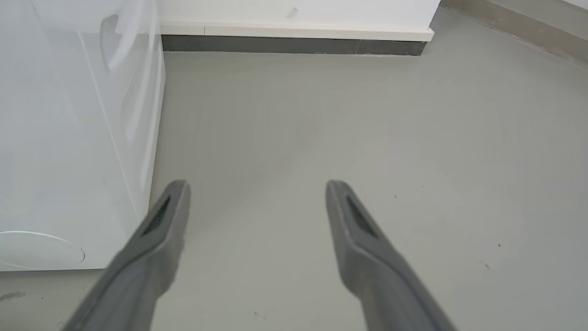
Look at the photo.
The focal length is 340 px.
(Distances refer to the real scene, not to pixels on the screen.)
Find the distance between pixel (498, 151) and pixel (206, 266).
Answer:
Just about 66.3 centimeters.
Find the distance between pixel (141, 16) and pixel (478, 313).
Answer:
Just about 68.6 centimeters.
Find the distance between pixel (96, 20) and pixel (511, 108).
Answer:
Just about 93.6 centimeters.
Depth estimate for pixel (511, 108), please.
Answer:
I'd say 90.2 centimeters.
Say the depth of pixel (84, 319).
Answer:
Roughly 6.1 centimeters from the viewpoint.
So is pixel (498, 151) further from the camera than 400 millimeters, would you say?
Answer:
yes
